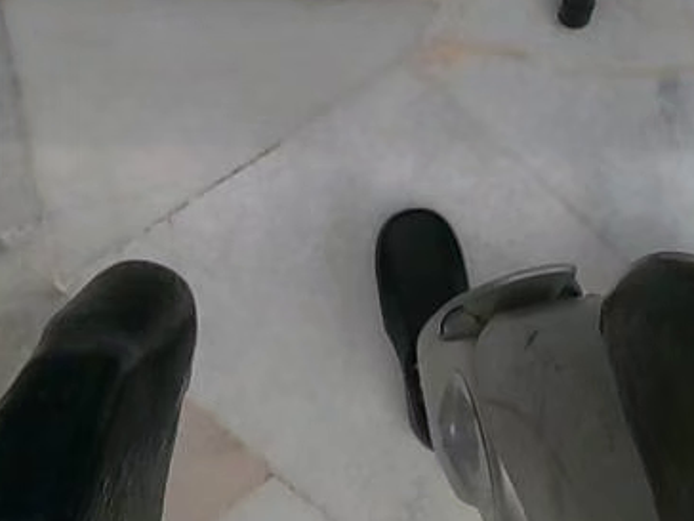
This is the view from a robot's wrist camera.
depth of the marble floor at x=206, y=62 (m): 0.592
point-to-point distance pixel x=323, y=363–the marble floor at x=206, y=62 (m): 0.250
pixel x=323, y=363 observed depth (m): 0.609
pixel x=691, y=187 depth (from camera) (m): 0.602
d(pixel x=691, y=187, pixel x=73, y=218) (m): 0.483
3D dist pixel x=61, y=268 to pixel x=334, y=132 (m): 0.239
